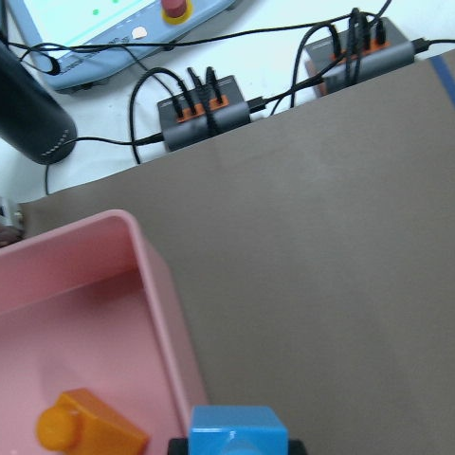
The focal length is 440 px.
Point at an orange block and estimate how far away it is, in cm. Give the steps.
Location: (80, 426)
Edges: (38, 421), (129, 421)
Span in pixels = 129 - 38 = 91 px
Physical span ≈ 6.5 cm
Depth = focal length * physical span / span in pixels = 440 * 6.5 / 91 = 31.4 cm
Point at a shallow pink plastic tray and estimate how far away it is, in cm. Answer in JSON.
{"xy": [71, 307], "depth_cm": 35.6}
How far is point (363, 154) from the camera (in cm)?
34.5
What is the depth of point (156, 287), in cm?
25.4
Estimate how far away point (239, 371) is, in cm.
32.0
